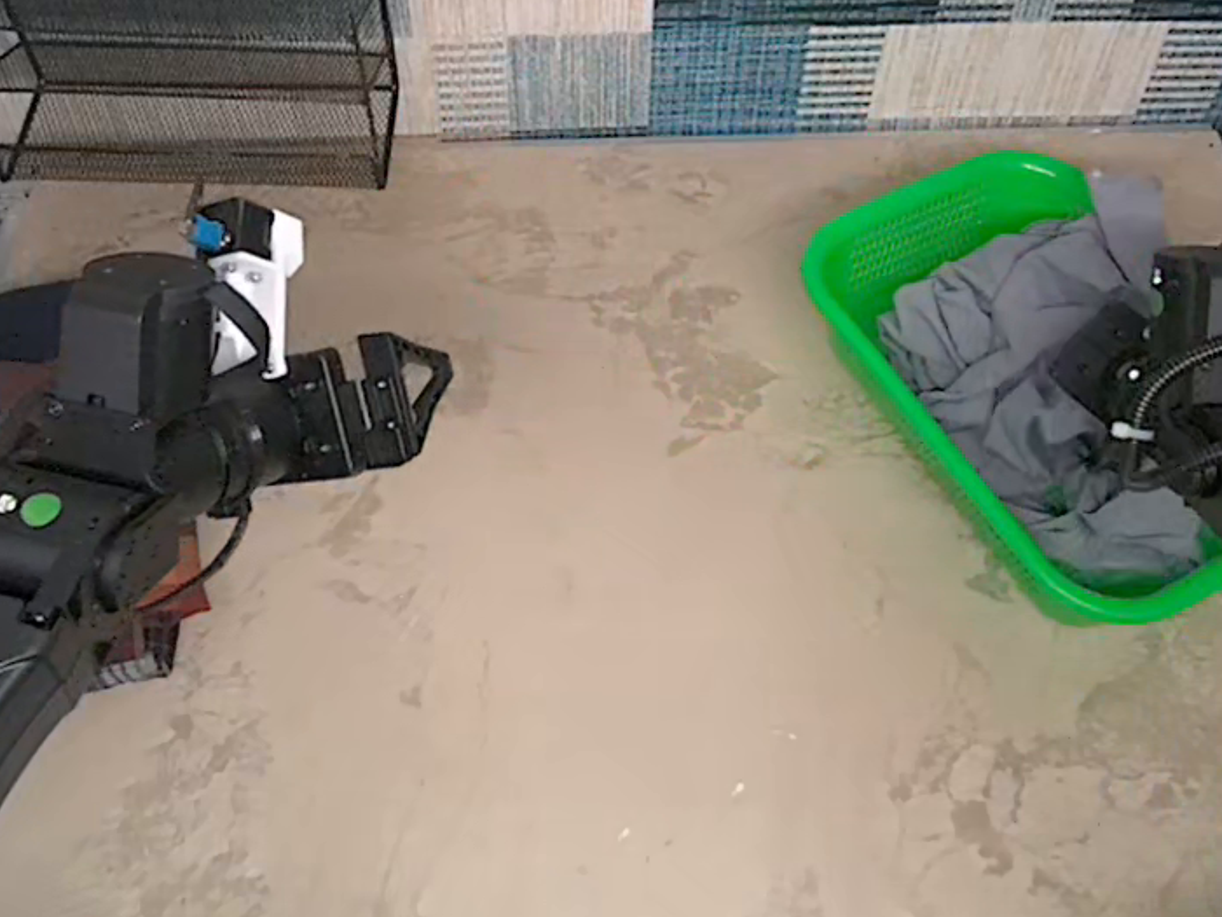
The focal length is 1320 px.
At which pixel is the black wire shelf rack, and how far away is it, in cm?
(233, 25), 116.8 cm
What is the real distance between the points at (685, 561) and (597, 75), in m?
0.476
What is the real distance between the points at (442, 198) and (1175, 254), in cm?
65.0
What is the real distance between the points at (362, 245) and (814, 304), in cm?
41.1
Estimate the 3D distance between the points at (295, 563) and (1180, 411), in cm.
60.6
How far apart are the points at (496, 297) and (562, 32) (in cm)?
24.9
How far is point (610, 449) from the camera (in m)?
1.027
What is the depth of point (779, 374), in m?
1.064
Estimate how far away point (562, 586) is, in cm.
95.7
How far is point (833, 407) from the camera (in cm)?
105.2
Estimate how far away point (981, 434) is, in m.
0.970
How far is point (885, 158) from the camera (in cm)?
122.5
